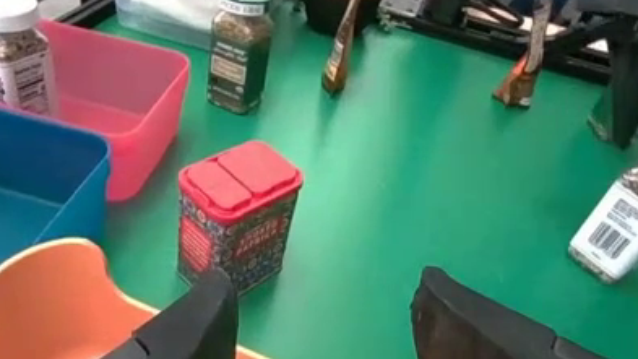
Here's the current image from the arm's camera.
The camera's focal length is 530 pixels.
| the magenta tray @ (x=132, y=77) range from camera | 46.3 cm |
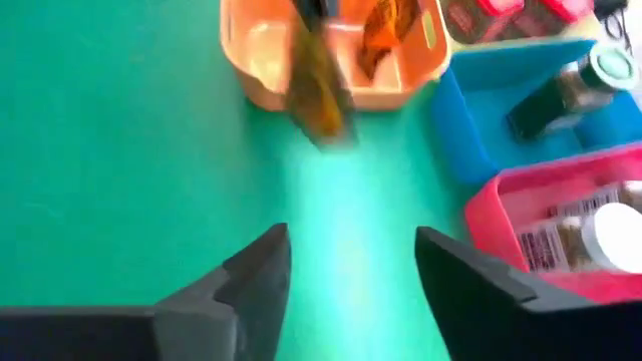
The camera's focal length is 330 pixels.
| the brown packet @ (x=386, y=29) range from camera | 30.2 cm |
